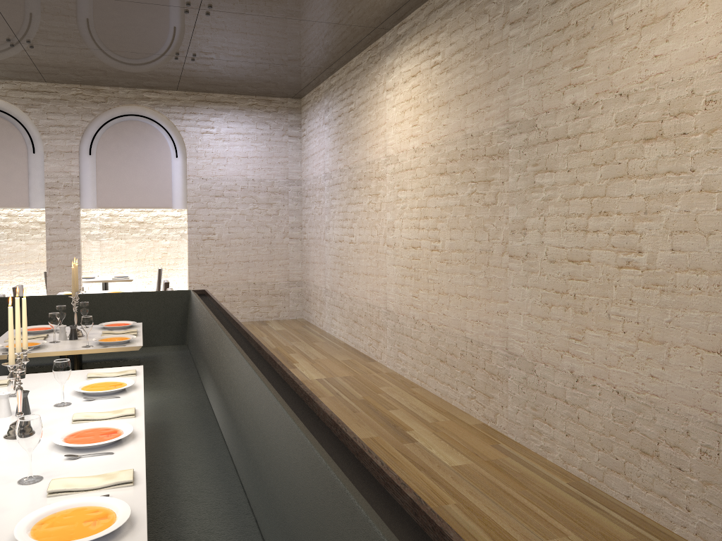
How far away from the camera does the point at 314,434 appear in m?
2.20

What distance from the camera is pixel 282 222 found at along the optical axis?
35.7 ft

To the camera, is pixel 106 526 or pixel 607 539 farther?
pixel 607 539

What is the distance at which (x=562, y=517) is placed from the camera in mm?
3556

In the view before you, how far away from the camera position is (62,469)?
7.69ft

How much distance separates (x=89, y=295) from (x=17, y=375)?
3.62 metres

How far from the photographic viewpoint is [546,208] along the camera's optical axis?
4.39 m

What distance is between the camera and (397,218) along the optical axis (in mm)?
6935

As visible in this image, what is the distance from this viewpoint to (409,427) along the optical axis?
16.9 ft

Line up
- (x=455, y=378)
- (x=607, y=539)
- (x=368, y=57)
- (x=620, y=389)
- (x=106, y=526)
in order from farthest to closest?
(x=368, y=57)
(x=455, y=378)
(x=620, y=389)
(x=607, y=539)
(x=106, y=526)

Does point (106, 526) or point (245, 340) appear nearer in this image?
point (106, 526)

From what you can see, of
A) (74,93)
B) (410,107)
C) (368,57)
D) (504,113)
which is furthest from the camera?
(74,93)

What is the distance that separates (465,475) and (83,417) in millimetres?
2454

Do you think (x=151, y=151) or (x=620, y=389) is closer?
(x=620, y=389)

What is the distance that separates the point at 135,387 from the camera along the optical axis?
3509 mm

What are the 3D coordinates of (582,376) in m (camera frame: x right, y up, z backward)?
(1.44, -0.86, -4.06)

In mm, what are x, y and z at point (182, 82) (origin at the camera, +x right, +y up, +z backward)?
(-2730, 2490, -9578)

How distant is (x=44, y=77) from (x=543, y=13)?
25.3ft

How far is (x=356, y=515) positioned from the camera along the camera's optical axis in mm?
1508

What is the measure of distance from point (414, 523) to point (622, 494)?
2.73 m

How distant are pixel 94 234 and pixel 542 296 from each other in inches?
360

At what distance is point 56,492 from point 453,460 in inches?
115

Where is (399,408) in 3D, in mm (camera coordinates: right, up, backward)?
(348, -1487, -5665)
